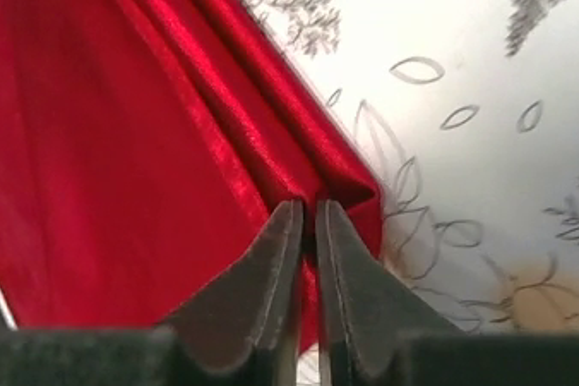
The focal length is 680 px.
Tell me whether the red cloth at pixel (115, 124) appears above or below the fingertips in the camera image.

above

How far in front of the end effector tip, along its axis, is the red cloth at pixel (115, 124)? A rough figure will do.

around 7 cm

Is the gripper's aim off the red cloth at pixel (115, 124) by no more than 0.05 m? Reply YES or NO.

NO

